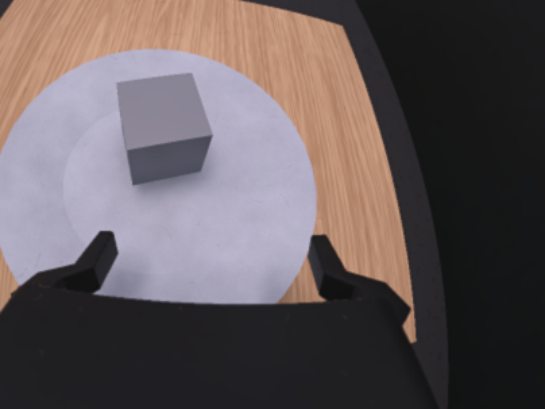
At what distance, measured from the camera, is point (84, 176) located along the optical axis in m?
0.159

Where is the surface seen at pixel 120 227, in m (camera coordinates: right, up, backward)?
(-0.085, -0.014, -0.159)

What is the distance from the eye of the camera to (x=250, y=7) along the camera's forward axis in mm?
271

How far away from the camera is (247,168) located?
199 mm

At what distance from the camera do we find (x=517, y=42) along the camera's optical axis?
35.5 cm

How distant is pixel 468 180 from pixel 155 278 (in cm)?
54.3

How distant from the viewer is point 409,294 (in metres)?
0.217

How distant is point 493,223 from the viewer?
1.425 ft

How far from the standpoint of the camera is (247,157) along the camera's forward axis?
200mm

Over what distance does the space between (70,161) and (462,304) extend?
60.7 centimetres

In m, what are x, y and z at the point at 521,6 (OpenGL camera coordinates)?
(0.438, 0.312, -0.327)

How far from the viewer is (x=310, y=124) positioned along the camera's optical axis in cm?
23.7

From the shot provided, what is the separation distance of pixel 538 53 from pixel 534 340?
43.3 cm

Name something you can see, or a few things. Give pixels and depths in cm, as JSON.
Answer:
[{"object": "cube", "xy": [163, 127], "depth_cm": 14.1}, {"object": "plate", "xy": [166, 223], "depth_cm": 16.9}]
